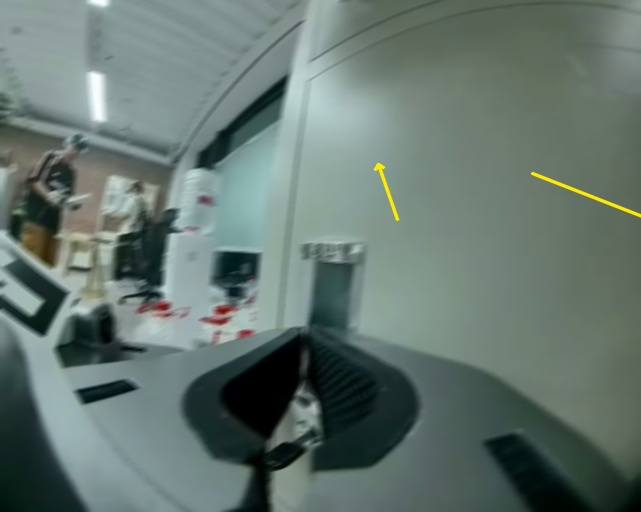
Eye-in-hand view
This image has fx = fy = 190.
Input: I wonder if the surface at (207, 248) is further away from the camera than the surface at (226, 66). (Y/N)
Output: N.
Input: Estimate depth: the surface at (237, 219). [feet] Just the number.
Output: 5.7
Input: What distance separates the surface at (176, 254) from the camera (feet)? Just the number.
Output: 3.4
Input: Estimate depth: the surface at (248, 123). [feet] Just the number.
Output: 6.6
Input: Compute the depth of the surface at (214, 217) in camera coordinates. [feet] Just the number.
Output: 4.1
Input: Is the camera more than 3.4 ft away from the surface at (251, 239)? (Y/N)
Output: Y.
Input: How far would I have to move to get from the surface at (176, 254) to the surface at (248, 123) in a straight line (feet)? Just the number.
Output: 6.5
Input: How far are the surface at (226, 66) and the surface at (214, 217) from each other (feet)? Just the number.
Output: 6.3
